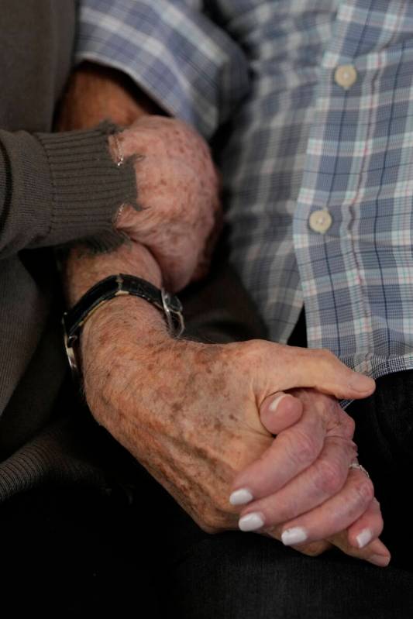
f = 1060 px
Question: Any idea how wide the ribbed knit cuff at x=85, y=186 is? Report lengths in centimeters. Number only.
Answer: 7.7

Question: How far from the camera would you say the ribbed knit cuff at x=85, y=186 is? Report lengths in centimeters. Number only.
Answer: 70.8

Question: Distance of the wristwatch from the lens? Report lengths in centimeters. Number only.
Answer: 71.1

